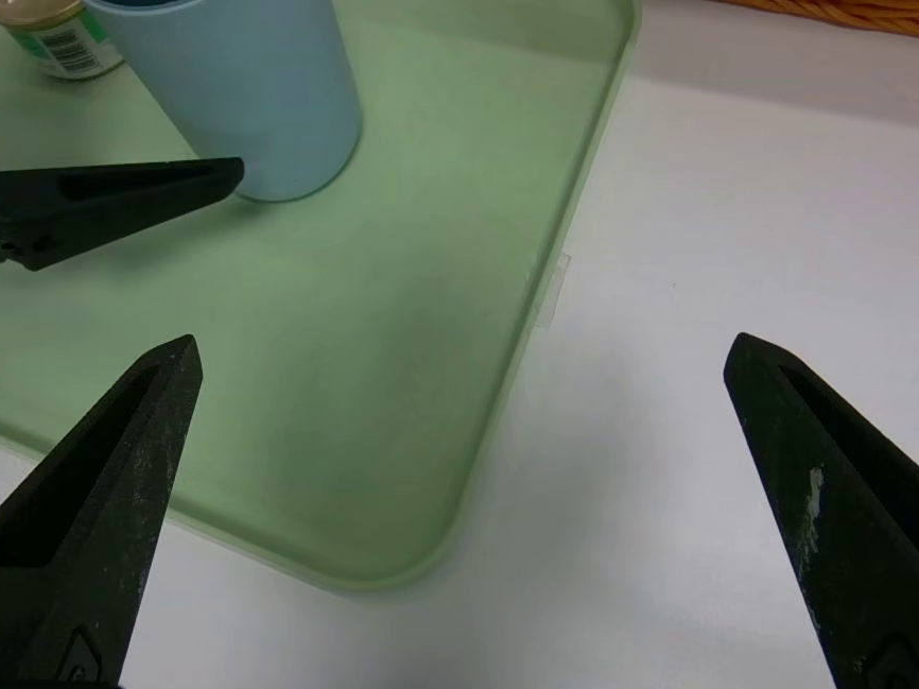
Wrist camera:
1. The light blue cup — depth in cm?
approximately 21.6 cm
